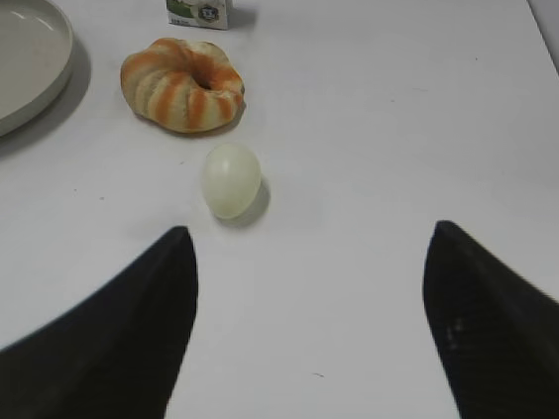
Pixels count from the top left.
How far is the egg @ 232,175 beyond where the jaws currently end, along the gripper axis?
0.218 m
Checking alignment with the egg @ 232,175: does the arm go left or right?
Left
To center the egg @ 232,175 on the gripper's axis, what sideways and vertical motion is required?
Left: 0.056 m, down: 0.080 m
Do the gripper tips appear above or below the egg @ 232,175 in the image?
Below
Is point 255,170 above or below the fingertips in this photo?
Above
